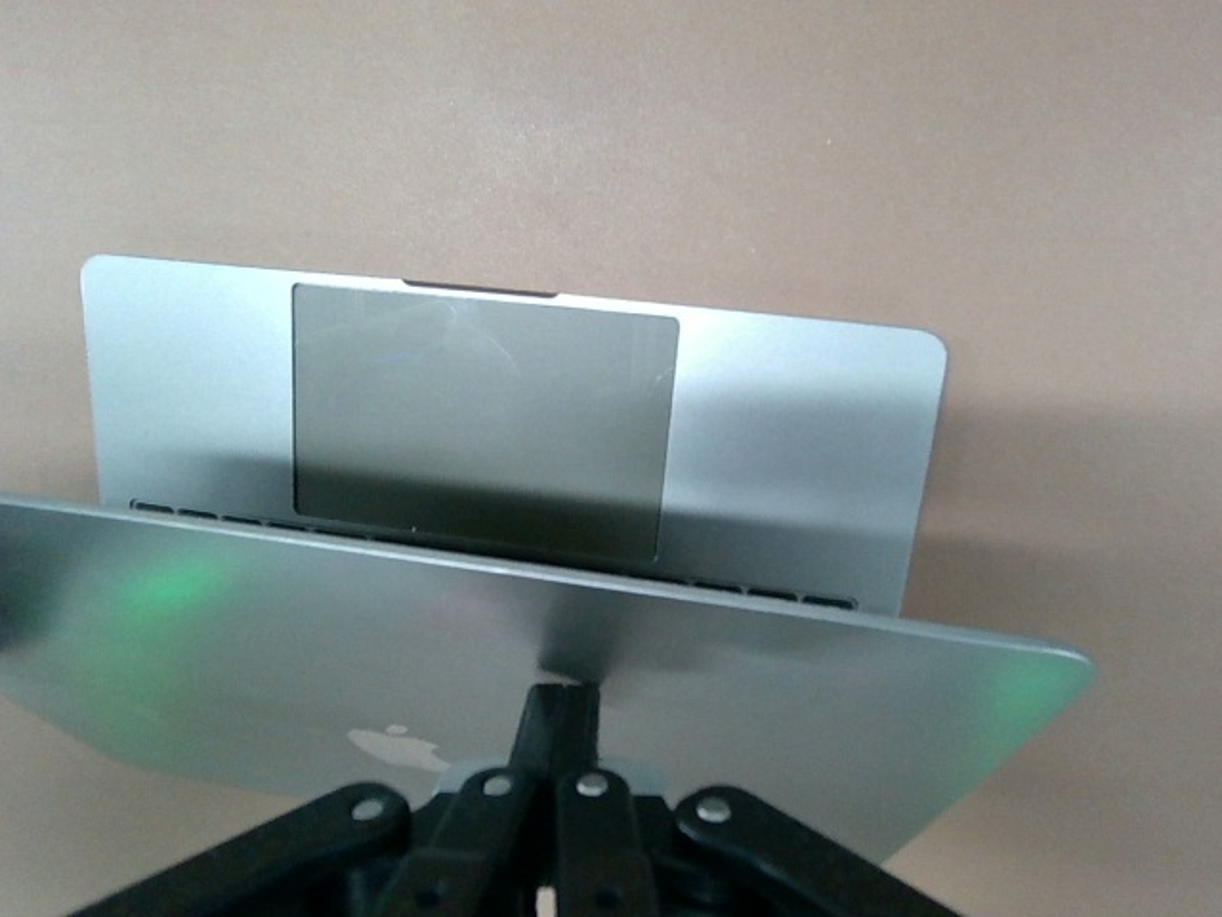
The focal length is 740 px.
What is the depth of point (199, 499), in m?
0.28
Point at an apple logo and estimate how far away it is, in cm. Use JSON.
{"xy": [400, 746], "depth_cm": 20.3}
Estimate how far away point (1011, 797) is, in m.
0.27
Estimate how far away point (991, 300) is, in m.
0.23
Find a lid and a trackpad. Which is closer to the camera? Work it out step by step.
Lid: pixel (230, 652), depth ≈ 18.5 cm
Trackpad: pixel (480, 423), depth ≈ 25.6 cm
Compare the depths: 18.5 < 25.6
Closer to the camera: lid
